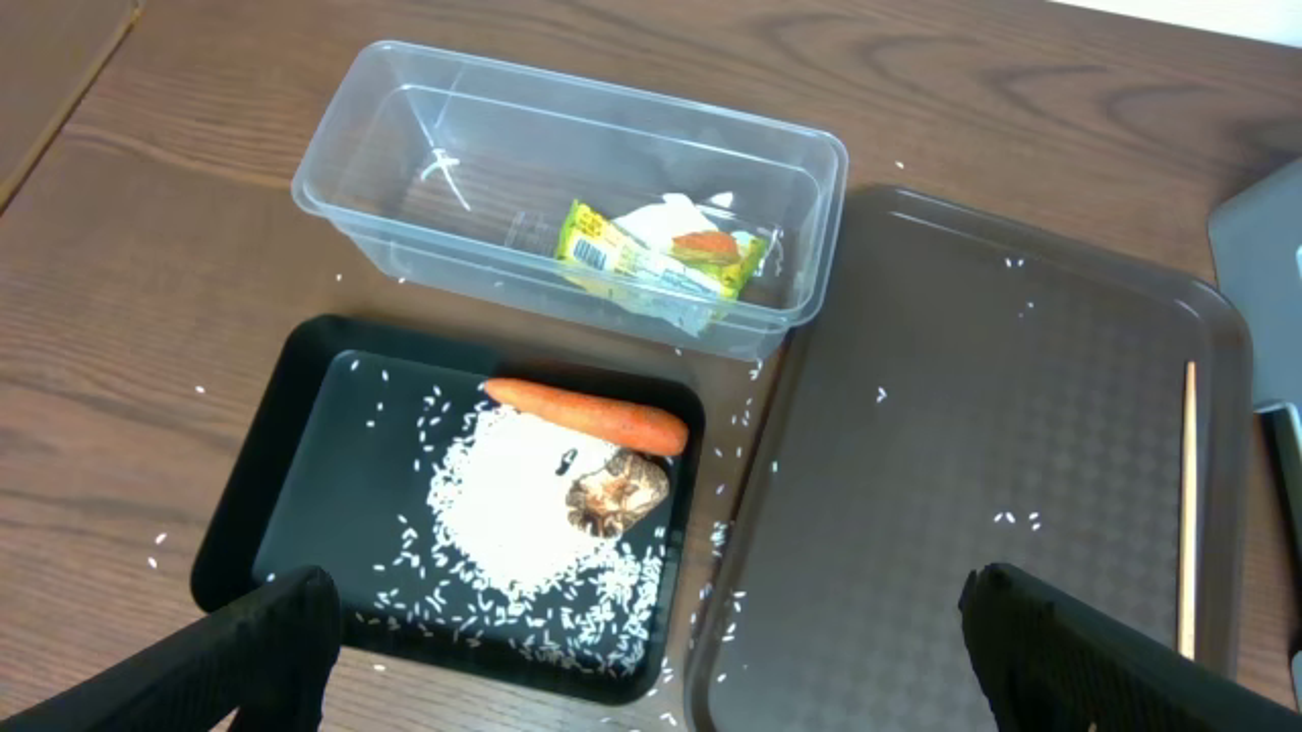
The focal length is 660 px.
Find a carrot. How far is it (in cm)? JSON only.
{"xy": [635, 425], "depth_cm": 41.1}
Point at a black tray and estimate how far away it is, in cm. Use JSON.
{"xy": [322, 486], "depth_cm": 42.1}
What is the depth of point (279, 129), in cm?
51.8
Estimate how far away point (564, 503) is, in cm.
41.3
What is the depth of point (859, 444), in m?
0.435
